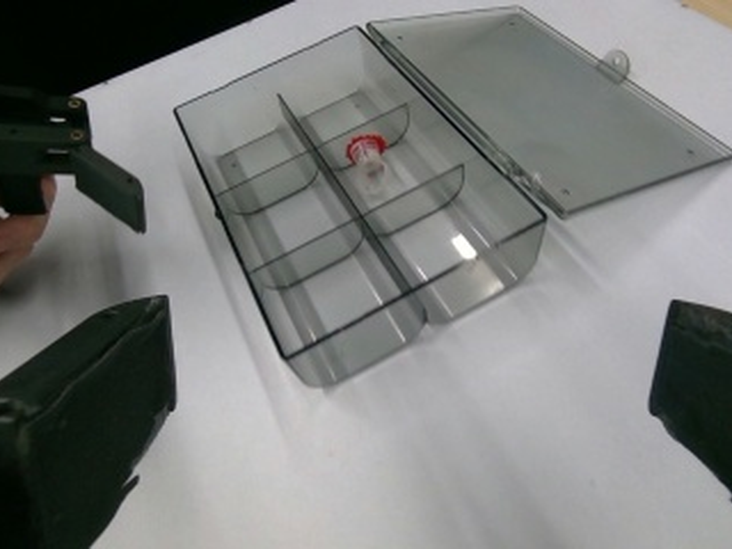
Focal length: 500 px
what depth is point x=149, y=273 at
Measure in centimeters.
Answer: Looks like 28.1 cm.
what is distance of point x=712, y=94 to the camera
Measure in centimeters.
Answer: Roughly 27.8 cm.
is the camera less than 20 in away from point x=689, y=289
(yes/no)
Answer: yes
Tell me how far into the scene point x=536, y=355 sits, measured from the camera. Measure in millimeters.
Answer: I'd say 218 mm.
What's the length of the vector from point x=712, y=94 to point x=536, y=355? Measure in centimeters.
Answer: Around 19.0 cm.
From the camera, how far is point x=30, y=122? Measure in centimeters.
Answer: Estimated at 21.7 cm.
